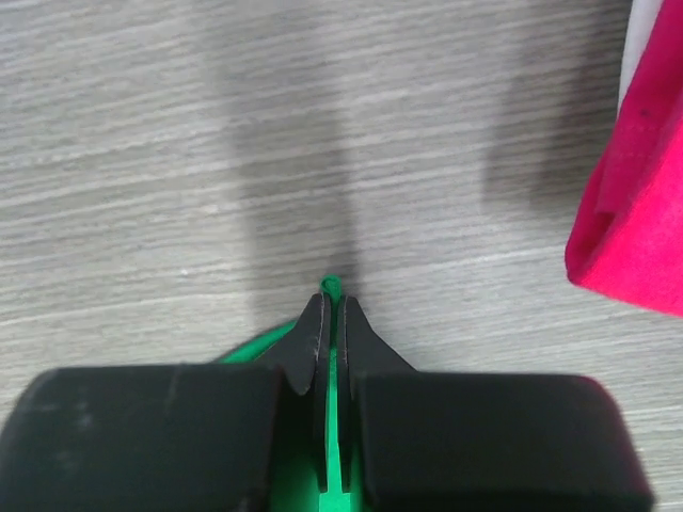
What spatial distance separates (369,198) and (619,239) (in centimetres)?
7.3

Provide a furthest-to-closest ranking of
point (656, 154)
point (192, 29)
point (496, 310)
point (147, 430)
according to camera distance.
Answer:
point (496, 310), point (192, 29), point (656, 154), point (147, 430)

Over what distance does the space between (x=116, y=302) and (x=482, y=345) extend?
139mm

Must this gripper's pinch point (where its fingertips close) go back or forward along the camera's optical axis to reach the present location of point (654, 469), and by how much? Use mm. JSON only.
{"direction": "forward", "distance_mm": 27}

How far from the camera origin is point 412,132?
0.442 ft

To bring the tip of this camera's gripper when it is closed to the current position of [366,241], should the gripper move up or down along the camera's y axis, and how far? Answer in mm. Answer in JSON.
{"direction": "up", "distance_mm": 23}

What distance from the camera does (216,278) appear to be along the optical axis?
0.151 meters

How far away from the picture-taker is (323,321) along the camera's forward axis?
0.115 m

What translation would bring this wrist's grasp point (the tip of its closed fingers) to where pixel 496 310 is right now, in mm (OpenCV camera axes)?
(59, 2, 4)

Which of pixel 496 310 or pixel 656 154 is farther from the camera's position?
pixel 496 310

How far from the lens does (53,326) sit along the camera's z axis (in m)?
0.159

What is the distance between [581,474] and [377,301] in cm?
12.3

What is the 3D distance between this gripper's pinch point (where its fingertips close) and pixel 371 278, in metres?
0.016

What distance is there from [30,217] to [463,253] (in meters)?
0.153

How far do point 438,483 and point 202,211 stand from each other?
130 millimetres

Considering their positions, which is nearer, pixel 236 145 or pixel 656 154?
pixel 656 154

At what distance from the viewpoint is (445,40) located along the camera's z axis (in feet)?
0.415

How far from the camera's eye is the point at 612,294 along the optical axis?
0.103m

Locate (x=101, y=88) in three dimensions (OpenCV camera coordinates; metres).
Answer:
(-0.077, -0.053, 0.132)

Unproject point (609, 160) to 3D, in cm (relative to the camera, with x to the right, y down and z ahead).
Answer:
(6.7, -2.4, 10.3)

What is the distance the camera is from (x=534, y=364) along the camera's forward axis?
16.1 centimetres

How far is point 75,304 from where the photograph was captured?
15.6 centimetres

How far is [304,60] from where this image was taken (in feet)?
0.423

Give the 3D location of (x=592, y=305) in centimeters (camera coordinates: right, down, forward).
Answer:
(9.2, 1.8, 15.3)

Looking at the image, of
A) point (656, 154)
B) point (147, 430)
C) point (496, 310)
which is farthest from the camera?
point (496, 310)

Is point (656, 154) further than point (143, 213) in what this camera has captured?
No

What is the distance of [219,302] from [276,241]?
3.3 cm
